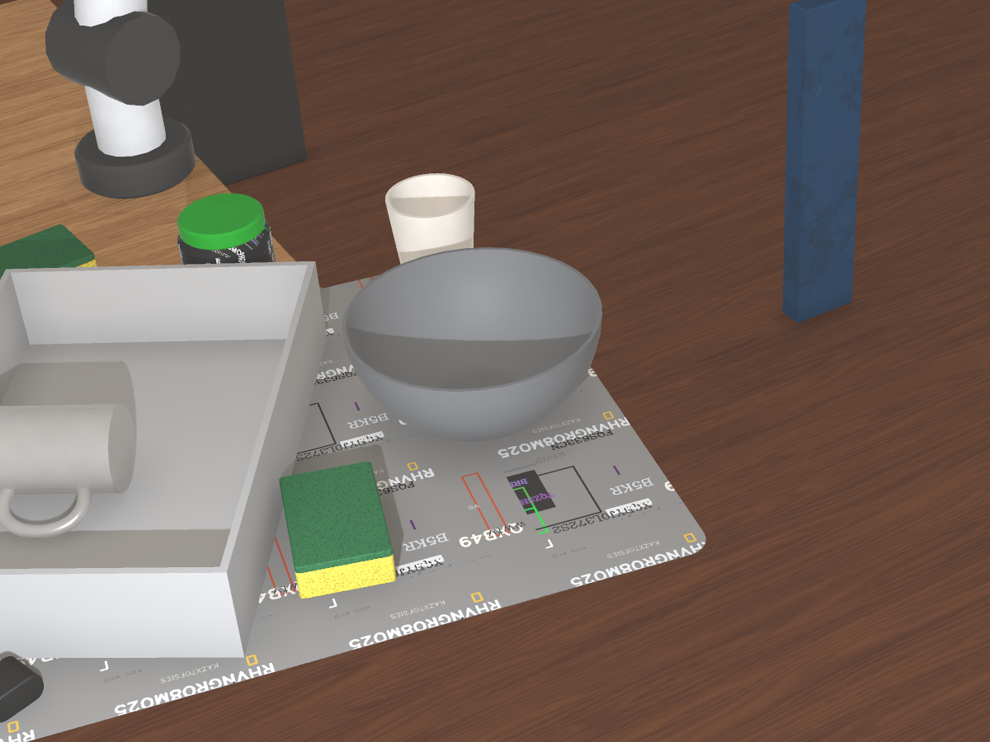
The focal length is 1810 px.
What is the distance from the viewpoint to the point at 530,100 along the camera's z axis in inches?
145.64

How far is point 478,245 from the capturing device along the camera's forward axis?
3243 millimetres

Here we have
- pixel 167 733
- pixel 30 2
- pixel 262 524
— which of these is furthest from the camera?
pixel 167 733

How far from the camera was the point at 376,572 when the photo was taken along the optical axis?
1.25 meters

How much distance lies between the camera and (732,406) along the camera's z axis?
9.163 ft

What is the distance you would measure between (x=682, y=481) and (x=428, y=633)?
18.44 inches

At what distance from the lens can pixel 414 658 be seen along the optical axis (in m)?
2.39

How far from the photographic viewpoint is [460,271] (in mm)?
1457

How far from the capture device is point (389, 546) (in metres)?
1.24

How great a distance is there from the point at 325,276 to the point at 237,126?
432mm

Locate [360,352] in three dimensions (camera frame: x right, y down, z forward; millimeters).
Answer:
(-104, -14, 1396)

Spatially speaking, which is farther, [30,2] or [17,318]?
[30,2]

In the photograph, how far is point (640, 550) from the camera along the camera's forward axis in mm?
1263

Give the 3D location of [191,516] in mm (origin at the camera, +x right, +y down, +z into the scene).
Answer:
(-222, 107, 1326)

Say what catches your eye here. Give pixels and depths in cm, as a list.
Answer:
- mug (63, 457): 130.9 cm
- bowl (473, 340): 146.2 cm

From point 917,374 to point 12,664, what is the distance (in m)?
1.92

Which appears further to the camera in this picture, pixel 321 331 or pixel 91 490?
pixel 321 331

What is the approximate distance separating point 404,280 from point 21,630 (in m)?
0.42
